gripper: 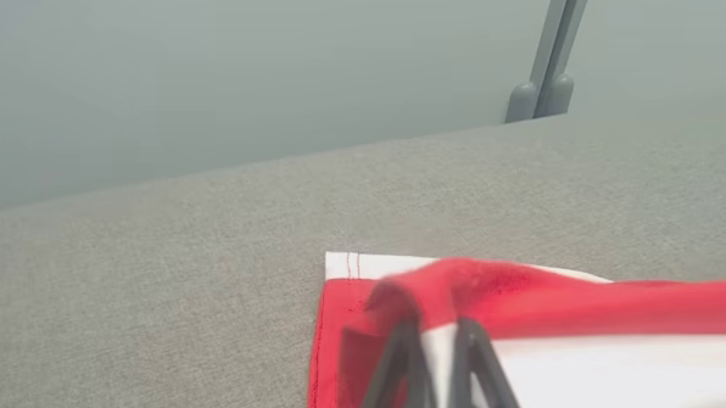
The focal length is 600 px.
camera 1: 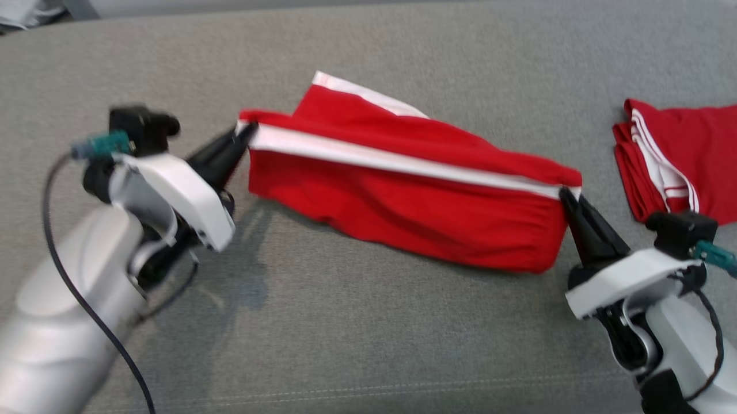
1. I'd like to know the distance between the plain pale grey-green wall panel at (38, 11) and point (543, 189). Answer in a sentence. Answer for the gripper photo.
Point (543, 189) lies at a distance from the plain pale grey-green wall panel at (38, 11) of about 42.1 cm.
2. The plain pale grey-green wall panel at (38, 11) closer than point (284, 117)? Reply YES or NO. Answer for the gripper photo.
YES
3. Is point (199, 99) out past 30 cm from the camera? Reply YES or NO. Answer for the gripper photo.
YES
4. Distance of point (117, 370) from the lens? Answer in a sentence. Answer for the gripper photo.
Point (117, 370) appears at a camera distance of 26.2 cm.
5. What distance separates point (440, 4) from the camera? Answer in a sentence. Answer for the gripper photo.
The distance between the camera and point (440, 4) comes out to 66.4 cm.
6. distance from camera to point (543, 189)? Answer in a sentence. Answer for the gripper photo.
Point (543, 189) appears at a camera distance of 38.5 cm.
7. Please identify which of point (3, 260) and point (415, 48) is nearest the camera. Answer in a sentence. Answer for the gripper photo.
In the comparison between point (3, 260) and point (415, 48), the closer to the camera is point (3, 260).
